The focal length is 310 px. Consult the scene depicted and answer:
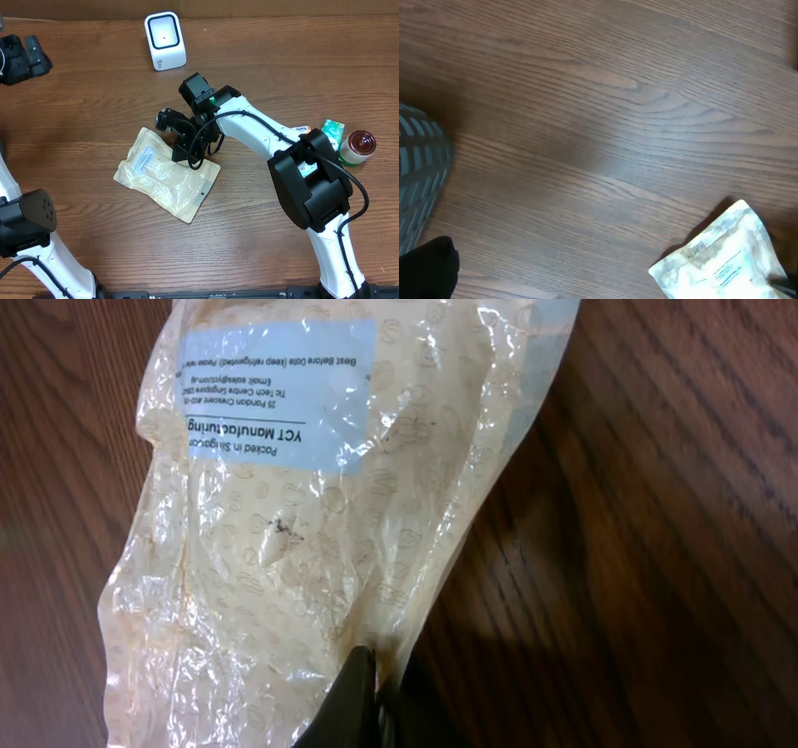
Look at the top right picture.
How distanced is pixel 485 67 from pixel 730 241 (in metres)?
0.367

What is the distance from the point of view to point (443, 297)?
9.3cm

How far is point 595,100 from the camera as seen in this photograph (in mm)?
378

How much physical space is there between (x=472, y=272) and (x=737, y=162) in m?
0.360

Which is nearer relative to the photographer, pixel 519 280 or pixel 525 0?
pixel 525 0

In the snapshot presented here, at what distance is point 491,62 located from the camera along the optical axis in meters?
0.371

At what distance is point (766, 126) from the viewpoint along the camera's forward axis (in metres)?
0.386

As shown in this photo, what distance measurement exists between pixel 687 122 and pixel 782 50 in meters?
0.154

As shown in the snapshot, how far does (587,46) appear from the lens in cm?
37.3

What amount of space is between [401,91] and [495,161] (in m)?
0.134

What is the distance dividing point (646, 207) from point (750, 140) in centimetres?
15.9

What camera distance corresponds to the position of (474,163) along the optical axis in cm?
37.8

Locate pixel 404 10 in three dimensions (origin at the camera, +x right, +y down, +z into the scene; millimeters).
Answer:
(-224, -161, 364)

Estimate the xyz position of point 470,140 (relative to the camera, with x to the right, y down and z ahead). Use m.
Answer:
(-0.153, -0.011, 0.376)

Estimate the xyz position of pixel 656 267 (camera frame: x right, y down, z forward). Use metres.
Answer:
(0.075, 0.152, 0.393)

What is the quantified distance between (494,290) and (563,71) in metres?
0.284

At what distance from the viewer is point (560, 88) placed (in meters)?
0.375

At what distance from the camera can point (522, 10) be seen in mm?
367

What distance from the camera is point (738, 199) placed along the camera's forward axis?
39.3cm
